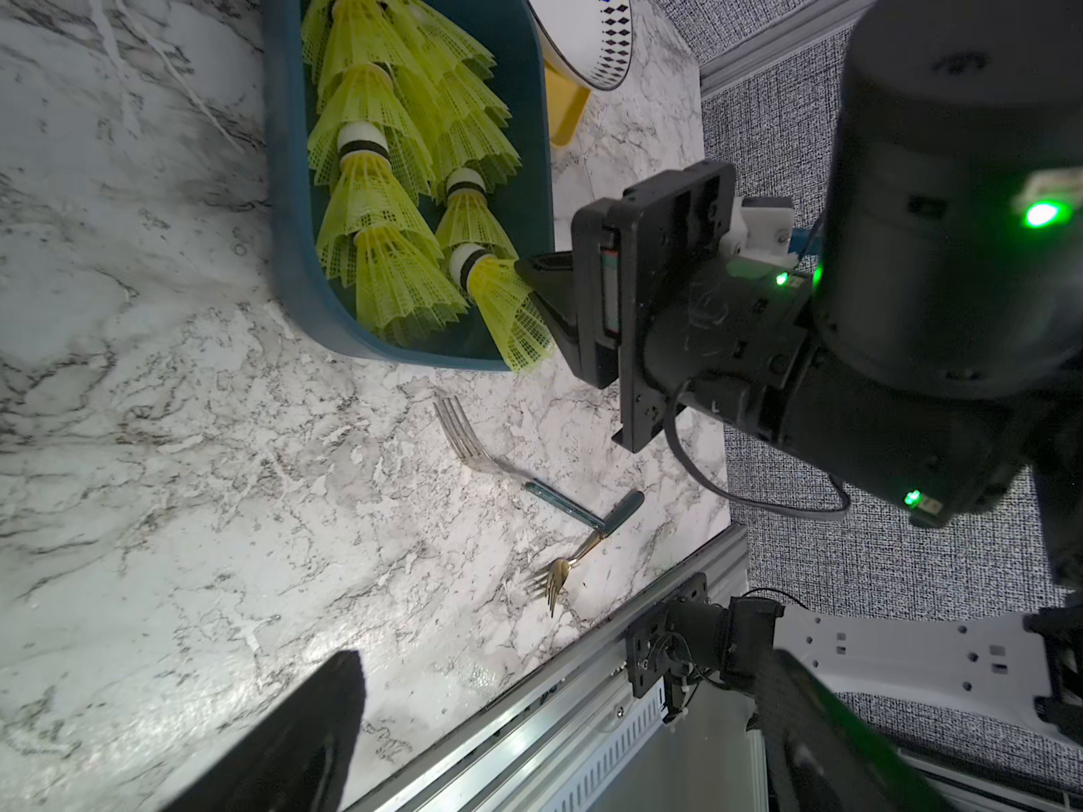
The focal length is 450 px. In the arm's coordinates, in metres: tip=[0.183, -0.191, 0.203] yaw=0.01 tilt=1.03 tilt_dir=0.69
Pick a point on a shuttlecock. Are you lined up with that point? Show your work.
Shuttlecock: pixel (492, 283)
Where the gripper would land if it went straight down: (229, 557)
Offset right in the picture ≈ 0.084 m
Offset up in the picture ≈ 0.128 m
Picture right, in the arm's axes = (cos(yaw), sin(yaw)) = (cos(0.01), sin(0.01)) = (1.000, 0.010)
Picture up, in the arm's axes = (-sin(yaw), cos(yaw)) = (-0.010, 1.000)
Move = offset right × picture right + offset up × picture up = 0.084 × (1.000, 0.010) + 0.128 × (-0.010, 1.000) = (0.083, 0.129) m
Target = tip + move = (0.183, -0.191) + (0.083, 0.129) = (0.266, -0.062) m
Distance to move = √(0.083² + 0.129²) = 0.153 m
Lined up (within 0.02 m)? 0.153 ≥ 0.02, so no
